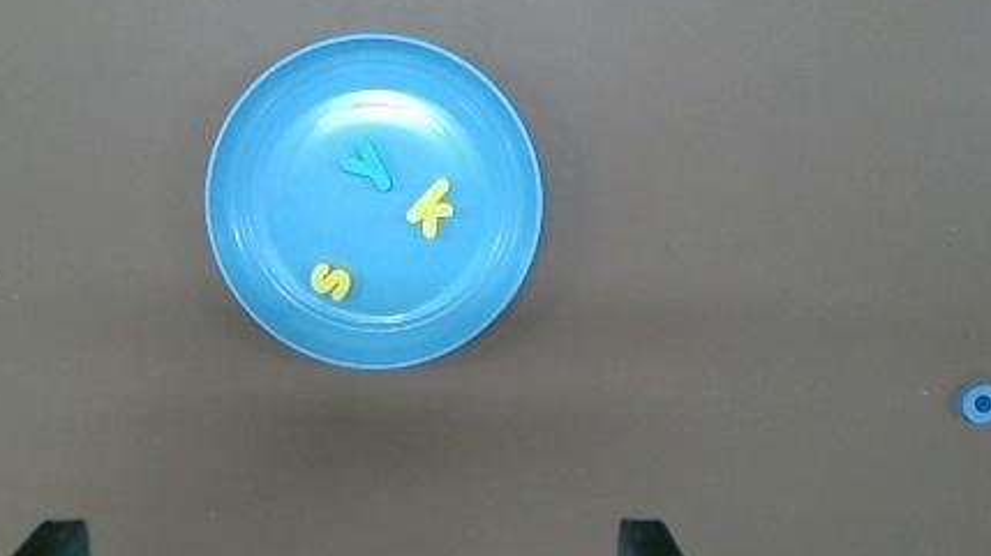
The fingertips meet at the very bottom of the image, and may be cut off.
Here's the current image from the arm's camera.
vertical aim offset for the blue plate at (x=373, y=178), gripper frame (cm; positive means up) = 4.3
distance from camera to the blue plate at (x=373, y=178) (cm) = 53.9
